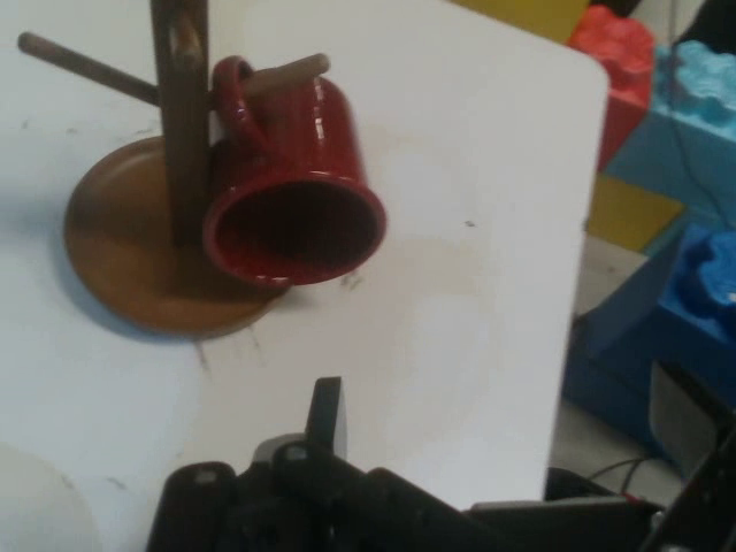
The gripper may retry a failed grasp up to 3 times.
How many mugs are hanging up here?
There is one mug hanging up.
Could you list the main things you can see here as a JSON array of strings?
["red mug", "wooden mug stand", "white table", "large colourful toy-style blocks", "black gripper"]
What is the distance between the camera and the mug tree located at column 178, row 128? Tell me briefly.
The mug tree located at column 178, row 128 sits about 34.0 cm away.
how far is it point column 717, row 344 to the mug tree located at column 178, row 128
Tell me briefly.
Around 66.4 cm, point to point.
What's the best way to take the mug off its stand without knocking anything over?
Grip the mug gently but firmly, then slide its handle slowly along and off the wooden peg while keeping the stand steady.
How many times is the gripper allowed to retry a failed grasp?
It may retry a failed grasp up to 3 times.
